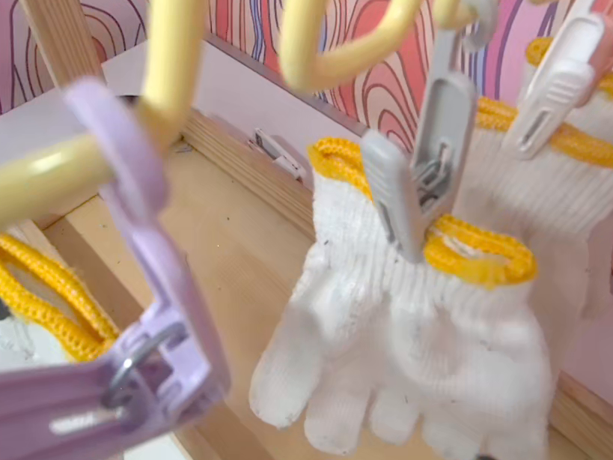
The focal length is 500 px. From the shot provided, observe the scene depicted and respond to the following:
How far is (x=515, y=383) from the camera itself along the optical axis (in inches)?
9.13

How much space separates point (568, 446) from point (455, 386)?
0.798 ft

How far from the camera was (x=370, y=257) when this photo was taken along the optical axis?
204 millimetres

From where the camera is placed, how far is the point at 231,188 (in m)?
0.583

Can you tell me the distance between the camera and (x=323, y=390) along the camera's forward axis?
0.268 meters

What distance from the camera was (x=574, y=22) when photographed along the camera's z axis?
17.8 centimetres

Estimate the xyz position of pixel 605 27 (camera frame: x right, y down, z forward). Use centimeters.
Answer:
(9.8, -6.3, 17.3)

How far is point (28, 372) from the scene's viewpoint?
2.81 inches

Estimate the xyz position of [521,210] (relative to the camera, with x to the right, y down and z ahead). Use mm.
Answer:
(94, -9, 233)

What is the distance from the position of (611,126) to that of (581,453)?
28.5cm

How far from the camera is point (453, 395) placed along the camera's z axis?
0.245 meters

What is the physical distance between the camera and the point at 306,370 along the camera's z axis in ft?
0.847

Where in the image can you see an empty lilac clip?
(75,413)
